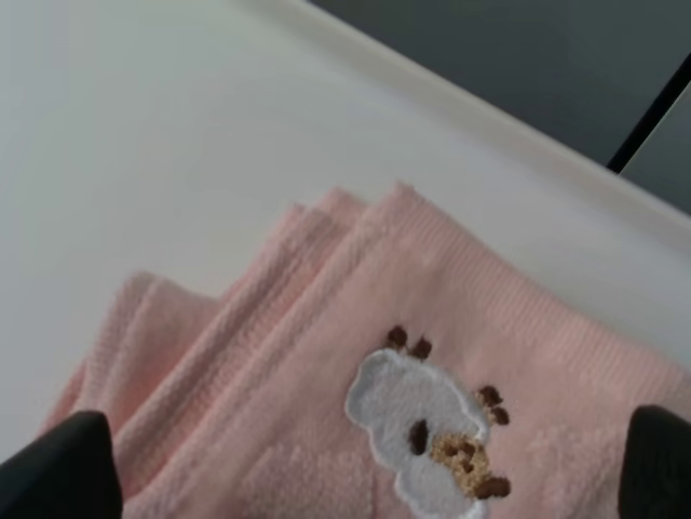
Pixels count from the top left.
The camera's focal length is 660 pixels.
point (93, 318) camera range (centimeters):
18
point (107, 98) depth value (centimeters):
20
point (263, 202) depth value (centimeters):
19
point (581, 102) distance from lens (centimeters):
20
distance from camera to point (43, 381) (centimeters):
18
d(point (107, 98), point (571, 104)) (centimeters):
14
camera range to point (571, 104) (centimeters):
20
